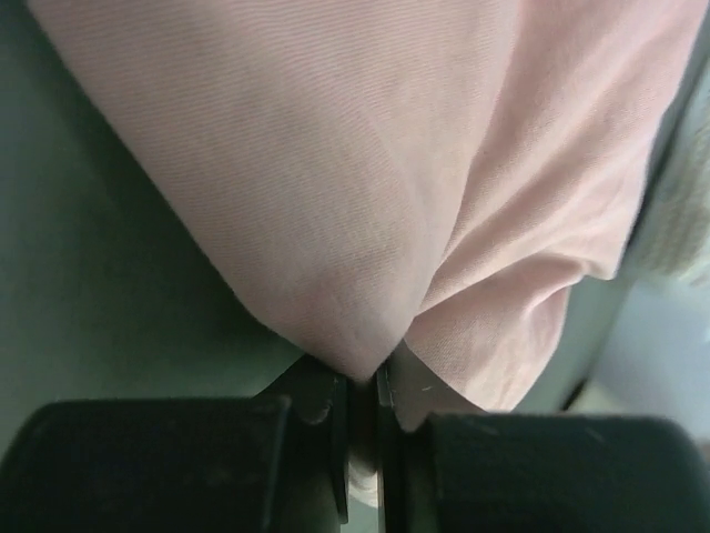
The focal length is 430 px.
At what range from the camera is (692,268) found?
425 millimetres

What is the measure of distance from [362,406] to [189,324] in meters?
0.048

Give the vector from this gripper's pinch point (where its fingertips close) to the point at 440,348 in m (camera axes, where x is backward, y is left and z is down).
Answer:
(-0.006, -0.028, 0.010)

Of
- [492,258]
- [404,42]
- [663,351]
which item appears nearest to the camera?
[404,42]

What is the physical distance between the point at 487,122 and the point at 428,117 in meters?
0.031

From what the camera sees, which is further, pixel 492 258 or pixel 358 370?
pixel 492 258

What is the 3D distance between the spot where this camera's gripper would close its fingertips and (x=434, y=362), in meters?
0.030

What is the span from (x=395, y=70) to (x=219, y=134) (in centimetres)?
4.6

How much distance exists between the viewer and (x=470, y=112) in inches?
4.85

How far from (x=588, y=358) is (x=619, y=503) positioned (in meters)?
0.627

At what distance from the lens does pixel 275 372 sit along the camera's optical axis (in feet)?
0.453

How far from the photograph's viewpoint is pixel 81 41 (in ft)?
0.218

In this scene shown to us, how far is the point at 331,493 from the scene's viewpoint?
61 millimetres

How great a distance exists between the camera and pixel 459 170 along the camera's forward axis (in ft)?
0.417

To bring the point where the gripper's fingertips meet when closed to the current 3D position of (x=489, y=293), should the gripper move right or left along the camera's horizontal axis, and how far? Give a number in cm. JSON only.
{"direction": "right", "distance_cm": 4.9}

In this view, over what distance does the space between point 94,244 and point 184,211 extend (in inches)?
0.78

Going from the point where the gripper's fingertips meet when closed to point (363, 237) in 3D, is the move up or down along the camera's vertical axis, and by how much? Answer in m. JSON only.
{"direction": "up", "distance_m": 0.026}

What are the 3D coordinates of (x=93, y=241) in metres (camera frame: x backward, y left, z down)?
(-0.085, 0.053, -0.005)

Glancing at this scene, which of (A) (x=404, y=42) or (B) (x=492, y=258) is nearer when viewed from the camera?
(A) (x=404, y=42)

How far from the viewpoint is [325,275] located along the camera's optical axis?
97 mm

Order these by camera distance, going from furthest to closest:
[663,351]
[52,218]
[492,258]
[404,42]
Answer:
[663,351], [492,258], [404,42], [52,218]

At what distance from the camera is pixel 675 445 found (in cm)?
3.2

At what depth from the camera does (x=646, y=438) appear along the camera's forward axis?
32 millimetres

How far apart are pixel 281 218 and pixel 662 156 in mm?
492

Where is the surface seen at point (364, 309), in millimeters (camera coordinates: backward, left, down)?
(-102, -1, 10)

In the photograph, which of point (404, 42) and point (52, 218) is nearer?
point (52, 218)

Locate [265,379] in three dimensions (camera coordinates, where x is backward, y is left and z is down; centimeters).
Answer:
(-13.6, 3.0, 3.5)
